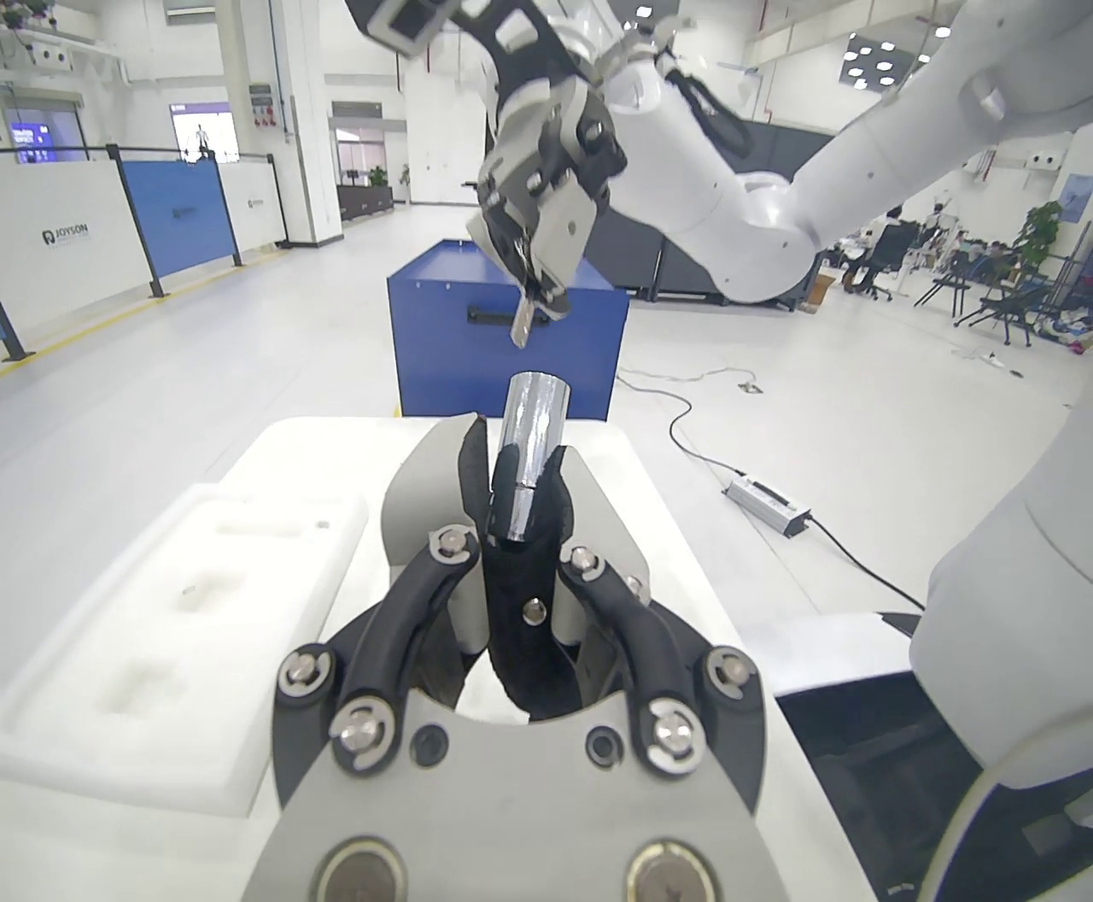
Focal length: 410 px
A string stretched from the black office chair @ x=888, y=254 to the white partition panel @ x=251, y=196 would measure 320.3 inches.
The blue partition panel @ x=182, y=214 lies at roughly 148.7 inches from the camera.
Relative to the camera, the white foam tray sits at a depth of 10.8 inches.
